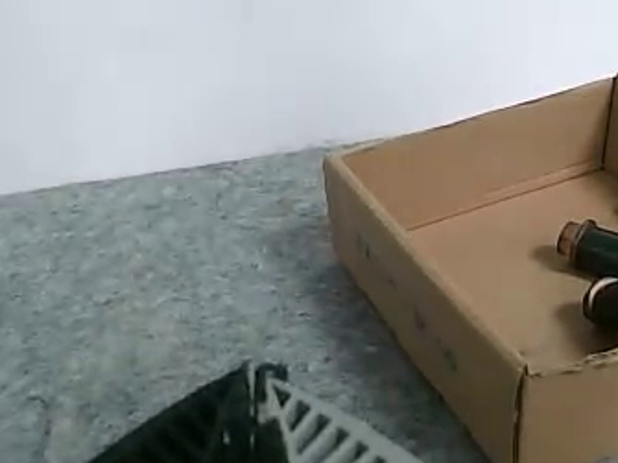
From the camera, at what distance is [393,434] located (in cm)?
28.0

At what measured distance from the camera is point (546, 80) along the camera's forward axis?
46.8 centimetres

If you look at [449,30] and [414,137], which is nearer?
[414,137]

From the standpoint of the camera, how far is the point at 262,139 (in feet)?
1.547

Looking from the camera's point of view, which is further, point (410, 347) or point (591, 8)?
point (591, 8)

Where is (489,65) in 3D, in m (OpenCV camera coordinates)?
(0.099, -0.091, 0.461)

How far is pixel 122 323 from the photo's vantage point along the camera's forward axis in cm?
35.3

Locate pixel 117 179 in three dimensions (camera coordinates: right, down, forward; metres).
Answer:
(-0.108, -0.029, 0.467)

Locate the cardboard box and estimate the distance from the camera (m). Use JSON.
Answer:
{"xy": [443, 307], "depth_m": 0.261}

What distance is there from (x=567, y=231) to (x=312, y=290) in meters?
0.110

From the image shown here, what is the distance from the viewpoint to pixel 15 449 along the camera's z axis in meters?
0.296

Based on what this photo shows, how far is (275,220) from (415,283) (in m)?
0.143

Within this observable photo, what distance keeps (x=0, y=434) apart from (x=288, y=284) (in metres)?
0.130

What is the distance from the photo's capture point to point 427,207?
1.244 feet

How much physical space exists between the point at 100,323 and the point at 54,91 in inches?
6.08

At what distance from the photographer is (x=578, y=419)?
0.246 metres

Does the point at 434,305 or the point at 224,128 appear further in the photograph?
the point at 224,128

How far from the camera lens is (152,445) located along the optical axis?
0.111 metres
